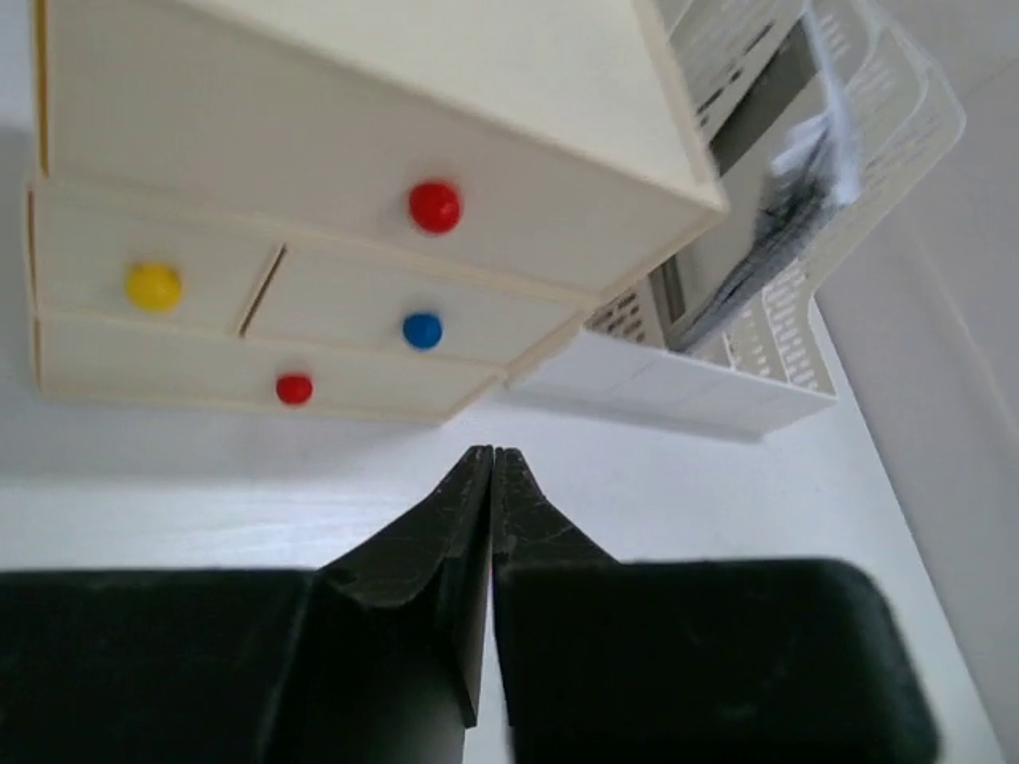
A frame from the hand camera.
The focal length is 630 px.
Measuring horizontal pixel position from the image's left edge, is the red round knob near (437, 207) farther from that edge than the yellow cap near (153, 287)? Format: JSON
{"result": "yes"}
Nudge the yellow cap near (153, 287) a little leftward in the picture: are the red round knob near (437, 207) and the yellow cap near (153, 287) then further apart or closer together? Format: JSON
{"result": "further apart"}
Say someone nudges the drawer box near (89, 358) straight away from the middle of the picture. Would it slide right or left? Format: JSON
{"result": "left"}
